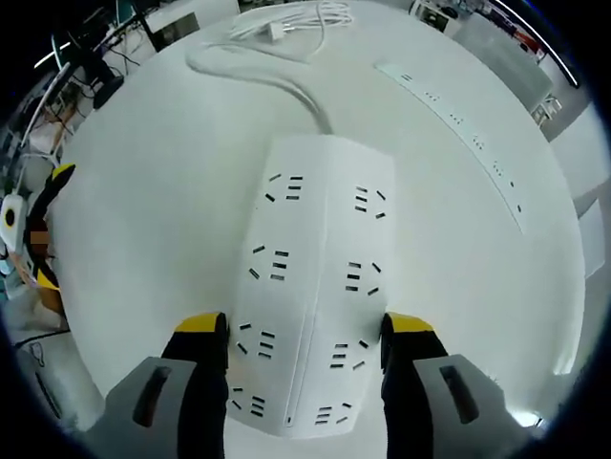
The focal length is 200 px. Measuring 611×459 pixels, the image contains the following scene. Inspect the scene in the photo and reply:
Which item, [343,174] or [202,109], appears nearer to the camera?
[343,174]

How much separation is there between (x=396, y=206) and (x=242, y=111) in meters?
0.169

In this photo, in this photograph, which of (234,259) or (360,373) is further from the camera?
(234,259)

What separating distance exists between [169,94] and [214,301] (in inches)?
10.90

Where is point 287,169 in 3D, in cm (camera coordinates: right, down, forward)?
(-1.0, -3.8, 12.6)

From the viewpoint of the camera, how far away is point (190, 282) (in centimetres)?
13.4

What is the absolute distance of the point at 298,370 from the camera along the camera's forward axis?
92 mm

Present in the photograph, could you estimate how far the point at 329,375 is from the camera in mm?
94

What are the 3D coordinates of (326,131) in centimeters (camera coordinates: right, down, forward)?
(1.9, -8.6, 16.2)

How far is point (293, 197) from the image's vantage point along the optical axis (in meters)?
0.119

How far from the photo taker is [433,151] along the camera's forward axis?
6.31 inches

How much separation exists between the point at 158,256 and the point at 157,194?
5.9 cm

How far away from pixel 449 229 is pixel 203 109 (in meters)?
0.272

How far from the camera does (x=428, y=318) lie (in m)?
0.127

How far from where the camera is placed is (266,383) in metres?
0.090

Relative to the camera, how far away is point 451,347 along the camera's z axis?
12.0 centimetres

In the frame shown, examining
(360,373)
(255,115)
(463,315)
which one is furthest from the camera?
(255,115)

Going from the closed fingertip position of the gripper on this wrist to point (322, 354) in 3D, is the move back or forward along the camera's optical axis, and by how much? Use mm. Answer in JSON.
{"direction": "back", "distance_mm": 32}

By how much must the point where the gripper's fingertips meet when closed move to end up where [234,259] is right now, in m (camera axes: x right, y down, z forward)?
(-0.061, -0.034, 0.010)

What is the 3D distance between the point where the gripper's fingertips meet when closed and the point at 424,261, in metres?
0.089

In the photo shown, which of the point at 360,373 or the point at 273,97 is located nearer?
the point at 360,373

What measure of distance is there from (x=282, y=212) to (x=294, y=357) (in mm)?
82

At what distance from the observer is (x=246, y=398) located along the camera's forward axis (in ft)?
0.285

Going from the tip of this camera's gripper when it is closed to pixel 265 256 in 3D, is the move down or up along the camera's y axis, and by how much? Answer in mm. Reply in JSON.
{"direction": "up", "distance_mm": 40}

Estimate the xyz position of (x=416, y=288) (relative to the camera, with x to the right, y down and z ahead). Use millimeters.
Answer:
(86, 45, 132)

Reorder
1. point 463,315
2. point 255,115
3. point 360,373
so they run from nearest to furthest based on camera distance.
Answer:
point 360,373, point 463,315, point 255,115

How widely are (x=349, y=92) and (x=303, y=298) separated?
0.667 ft
